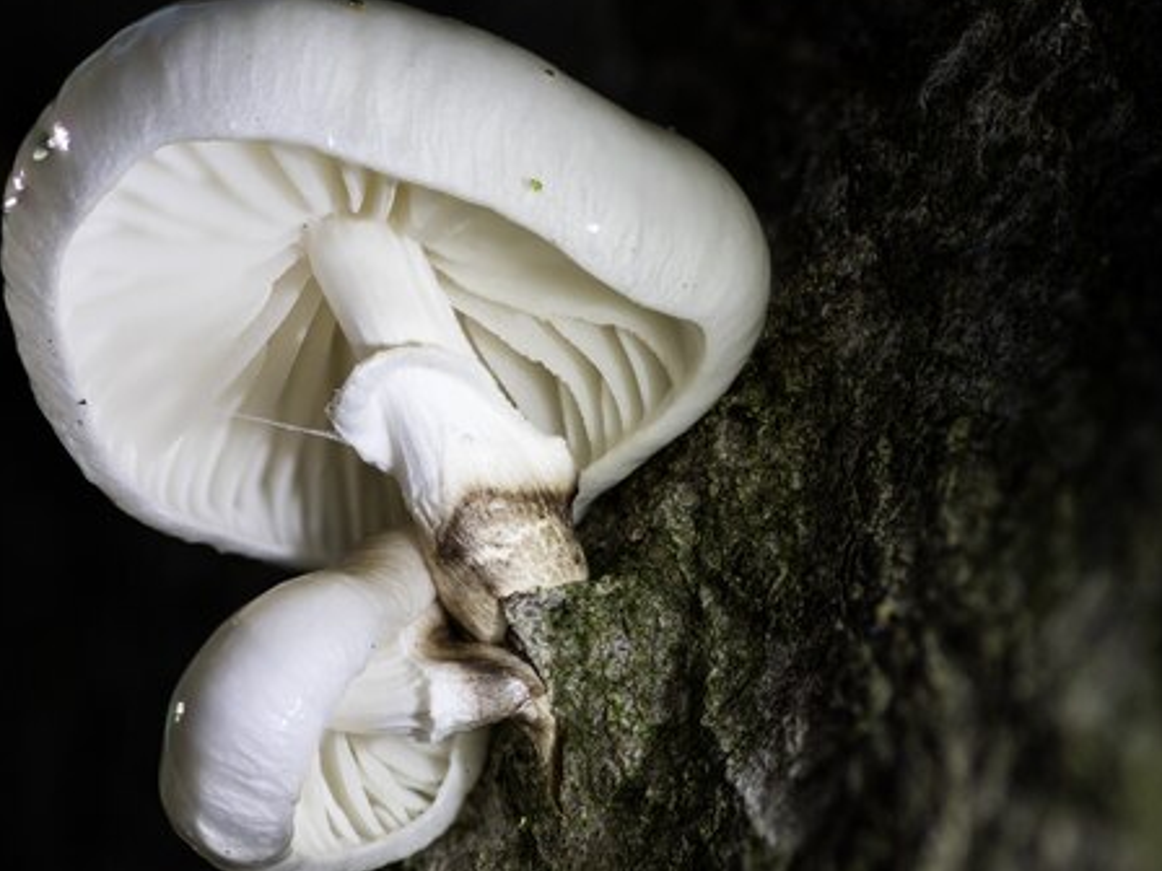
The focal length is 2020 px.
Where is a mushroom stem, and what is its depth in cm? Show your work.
Location: (442, 429)
Edges: (333, 216), (530, 589)
Span in pixels = √((530 - 333)² + (589 - 216)²) = 422 px
Real span ≈ 3.2 cm
Depth = focal length × real span / span in pixels = 2020 × 3.2 / 422 = 15.3 cm
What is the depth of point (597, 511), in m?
0.167
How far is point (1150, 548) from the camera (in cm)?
11.5
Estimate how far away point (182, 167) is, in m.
0.146
